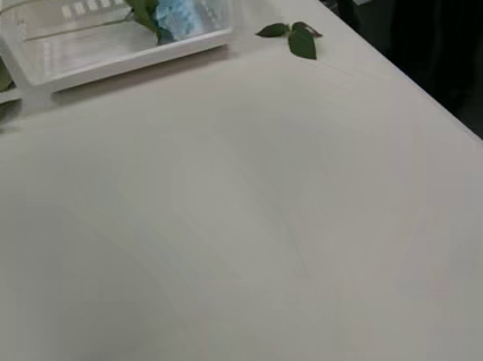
Copying the photo's arrangement of the pale blue flower at pixel (176,8) and the dark leaf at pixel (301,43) onto a shelf, which side would the pale blue flower at pixel (176,8) occupy, right or left?
A: right
B: left
Answer:
B
On a mirror-reversed display of this view, which side of the dark leaf would the pale blue flower at pixel (176,8) show up on, left or right?
A: right
B: left
Answer:
A
